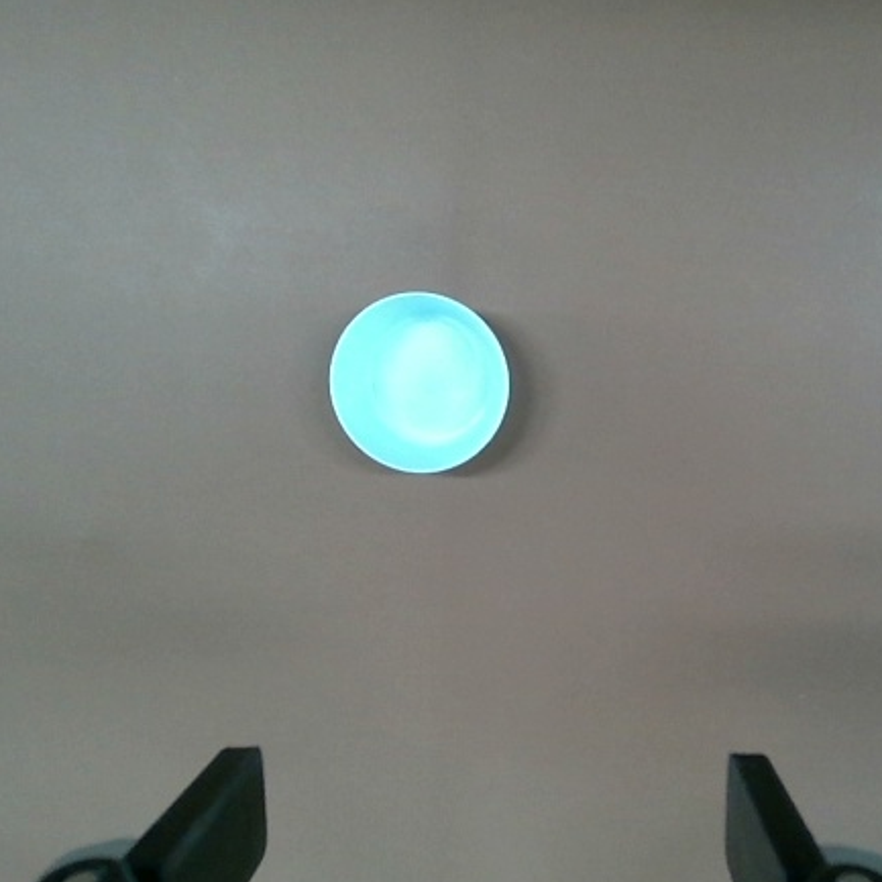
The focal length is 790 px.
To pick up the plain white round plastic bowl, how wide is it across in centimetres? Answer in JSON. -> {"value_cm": 12.0}
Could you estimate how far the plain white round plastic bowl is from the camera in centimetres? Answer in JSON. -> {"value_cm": 56.2}
